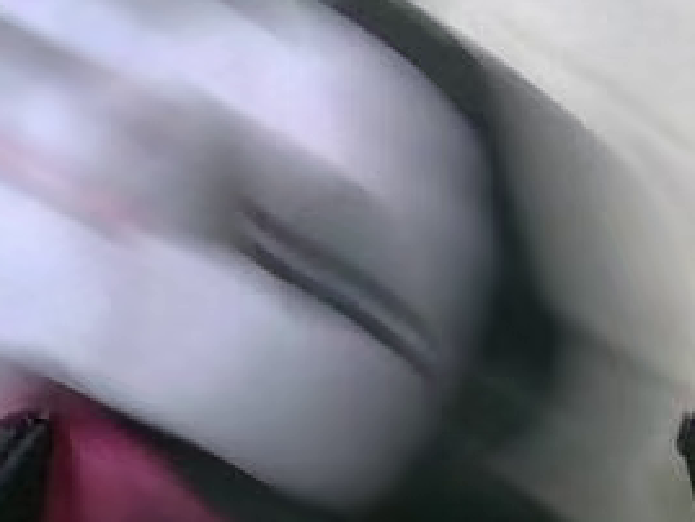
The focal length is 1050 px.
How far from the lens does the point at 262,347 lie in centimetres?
9.5

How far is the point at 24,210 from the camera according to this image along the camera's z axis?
0.098 m

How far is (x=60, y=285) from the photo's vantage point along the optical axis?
9.5 cm

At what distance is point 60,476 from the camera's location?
0.092 meters

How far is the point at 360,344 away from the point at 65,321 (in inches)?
1.06

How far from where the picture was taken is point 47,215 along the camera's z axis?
9.8cm

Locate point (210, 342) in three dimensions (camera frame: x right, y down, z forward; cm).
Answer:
(-1.2, 0.7, 9.4)

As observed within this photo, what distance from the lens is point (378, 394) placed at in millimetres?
97

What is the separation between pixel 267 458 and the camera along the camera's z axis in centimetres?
9.5

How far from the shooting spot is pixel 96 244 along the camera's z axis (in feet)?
0.319

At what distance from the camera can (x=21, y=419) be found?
7.9cm

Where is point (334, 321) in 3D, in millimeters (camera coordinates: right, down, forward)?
(-1, 6, 97)

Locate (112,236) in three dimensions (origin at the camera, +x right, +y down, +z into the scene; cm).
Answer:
(-2.2, -0.2, 9.8)
